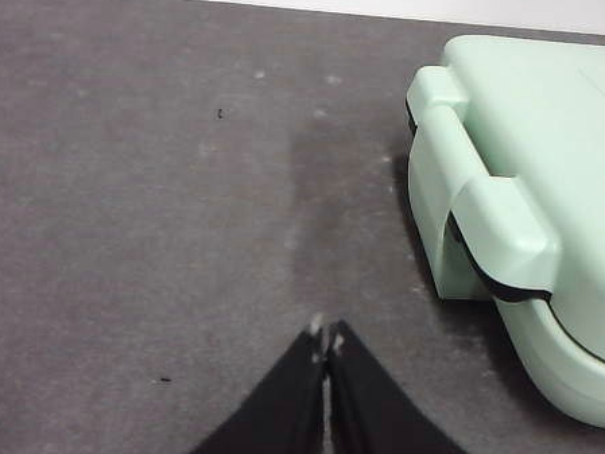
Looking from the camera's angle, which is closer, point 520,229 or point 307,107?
point 520,229

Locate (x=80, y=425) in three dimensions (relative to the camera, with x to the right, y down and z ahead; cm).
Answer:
(-8.3, 7.4, 23.8)

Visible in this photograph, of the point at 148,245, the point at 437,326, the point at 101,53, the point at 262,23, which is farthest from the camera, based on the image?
the point at 262,23

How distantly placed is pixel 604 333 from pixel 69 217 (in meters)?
0.27

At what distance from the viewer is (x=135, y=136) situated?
415 mm

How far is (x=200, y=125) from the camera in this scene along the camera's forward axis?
437 mm

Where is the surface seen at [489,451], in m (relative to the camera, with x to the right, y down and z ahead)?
(0.073, 0.088, 0.242)

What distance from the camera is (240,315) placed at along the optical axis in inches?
11.40

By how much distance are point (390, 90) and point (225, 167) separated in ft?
0.64

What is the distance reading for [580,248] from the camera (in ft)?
0.71

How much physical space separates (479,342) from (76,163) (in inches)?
10.18

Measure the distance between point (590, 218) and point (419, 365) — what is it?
98 mm

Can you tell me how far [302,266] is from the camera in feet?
1.06

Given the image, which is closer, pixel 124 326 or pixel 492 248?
pixel 492 248

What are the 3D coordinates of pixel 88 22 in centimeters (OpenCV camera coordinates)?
(-20.5, -19.7, 58.9)

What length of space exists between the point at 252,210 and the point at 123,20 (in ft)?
1.13

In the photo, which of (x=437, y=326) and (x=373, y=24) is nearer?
(x=437, y=326)

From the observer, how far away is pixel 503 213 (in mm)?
240

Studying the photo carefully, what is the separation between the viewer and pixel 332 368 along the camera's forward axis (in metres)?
0.11

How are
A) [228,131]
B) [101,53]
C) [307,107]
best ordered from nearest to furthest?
[228,131]
[307,107]
[101,53]

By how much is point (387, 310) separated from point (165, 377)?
109 millimetres

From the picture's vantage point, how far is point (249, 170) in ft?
1.29

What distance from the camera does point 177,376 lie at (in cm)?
25.9
